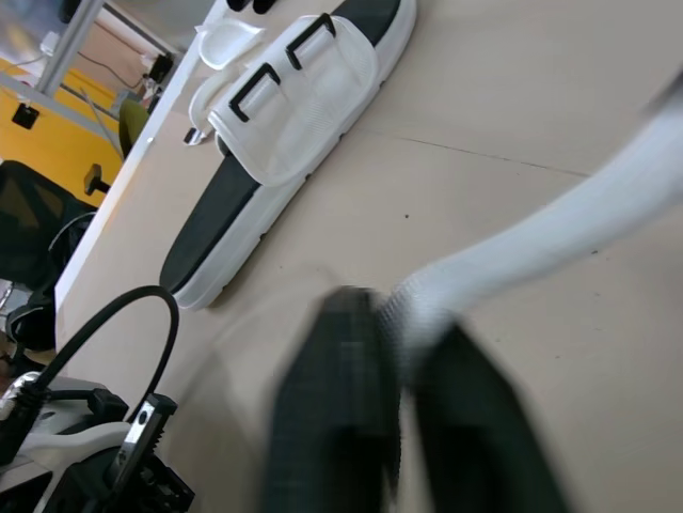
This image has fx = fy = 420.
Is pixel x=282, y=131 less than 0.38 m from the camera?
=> Yes.
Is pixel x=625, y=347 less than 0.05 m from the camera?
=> No.
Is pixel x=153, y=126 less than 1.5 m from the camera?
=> Yes.
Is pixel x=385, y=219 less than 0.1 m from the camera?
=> No.
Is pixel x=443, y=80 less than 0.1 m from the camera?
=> No.
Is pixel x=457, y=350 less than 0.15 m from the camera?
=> Yes.
